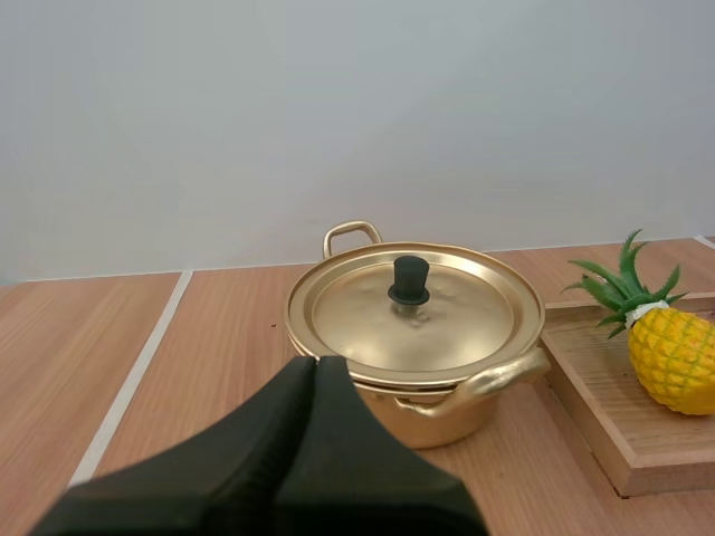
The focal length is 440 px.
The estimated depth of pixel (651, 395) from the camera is 0.281 m.
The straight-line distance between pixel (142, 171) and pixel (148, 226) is 0.061 m.
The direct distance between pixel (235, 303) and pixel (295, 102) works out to 0.206 m.
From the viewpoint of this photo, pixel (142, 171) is 0.439 m away.
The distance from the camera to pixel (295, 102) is 0.420 m.
